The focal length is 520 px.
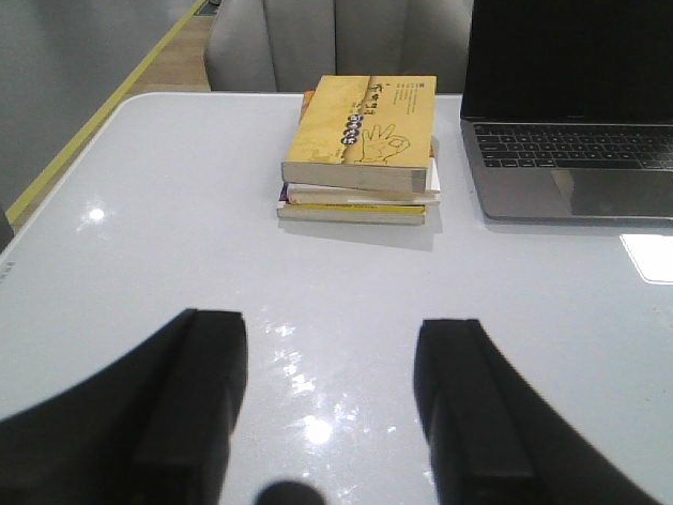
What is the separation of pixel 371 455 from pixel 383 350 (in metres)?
0.09

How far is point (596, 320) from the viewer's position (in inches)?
17.36

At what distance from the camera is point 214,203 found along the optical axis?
0.57 metres

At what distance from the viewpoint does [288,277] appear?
19.04 inches

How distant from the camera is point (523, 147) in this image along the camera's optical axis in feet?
2.06

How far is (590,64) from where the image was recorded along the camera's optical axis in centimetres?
64.0

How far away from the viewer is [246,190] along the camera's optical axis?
0.59 metres

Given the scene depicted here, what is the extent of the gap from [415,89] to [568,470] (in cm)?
59.4

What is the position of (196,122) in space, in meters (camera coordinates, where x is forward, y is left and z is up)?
(0.708, 0.190, 0.177)

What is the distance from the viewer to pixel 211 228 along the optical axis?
0.54 metres

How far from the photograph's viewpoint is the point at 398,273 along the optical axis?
48.6cm

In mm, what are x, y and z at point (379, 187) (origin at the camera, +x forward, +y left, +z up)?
(516, -42, 64)

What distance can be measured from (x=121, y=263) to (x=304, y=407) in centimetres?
23.7

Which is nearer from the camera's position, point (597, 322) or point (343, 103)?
point (597, 322)

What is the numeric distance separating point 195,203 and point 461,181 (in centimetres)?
29.8

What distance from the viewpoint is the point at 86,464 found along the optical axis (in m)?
0.07

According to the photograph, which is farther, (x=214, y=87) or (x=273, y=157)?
(x=214, y=87)

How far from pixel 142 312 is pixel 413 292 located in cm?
23.5

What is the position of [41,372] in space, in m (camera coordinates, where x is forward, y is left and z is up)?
(0.411, 0.227, -0.092)

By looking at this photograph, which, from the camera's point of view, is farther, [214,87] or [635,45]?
[214,87]

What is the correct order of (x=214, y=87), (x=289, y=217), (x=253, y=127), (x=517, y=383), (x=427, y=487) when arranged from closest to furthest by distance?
(x=517, y=383)
(x=427, y=487)
(x=289, y=217)
(x=253, y=127)
(x=214, y=87)

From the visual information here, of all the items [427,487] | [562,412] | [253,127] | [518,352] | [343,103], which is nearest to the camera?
[427,487]

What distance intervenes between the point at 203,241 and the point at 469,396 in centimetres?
46.3
